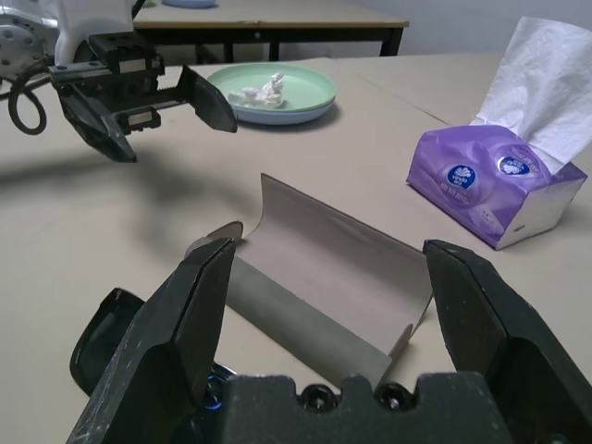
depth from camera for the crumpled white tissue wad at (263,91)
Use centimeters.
48.7 cm
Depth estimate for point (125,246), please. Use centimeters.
28.3 cm
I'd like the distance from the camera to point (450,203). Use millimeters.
352 mm
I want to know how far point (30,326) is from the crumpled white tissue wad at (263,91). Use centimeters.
37.7 cm
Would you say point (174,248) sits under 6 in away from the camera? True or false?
False
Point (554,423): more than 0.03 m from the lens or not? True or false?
True
